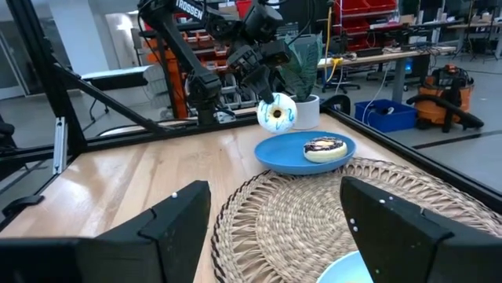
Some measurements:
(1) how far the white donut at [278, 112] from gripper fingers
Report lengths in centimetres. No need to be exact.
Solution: 42 centimetres
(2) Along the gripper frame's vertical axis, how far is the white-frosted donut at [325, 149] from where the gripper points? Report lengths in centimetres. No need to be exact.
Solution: 12 centimetres down
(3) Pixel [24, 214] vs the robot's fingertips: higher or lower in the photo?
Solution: lower
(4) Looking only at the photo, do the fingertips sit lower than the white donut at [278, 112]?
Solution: yes
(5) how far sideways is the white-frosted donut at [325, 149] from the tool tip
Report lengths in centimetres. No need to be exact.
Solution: 12 centimetres right
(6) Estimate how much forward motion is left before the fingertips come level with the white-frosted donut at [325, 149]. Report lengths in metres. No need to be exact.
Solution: 0.34 metres
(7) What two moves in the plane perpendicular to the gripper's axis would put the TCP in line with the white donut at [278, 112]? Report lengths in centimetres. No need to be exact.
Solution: 4 centimetres right and 7 centimetres down
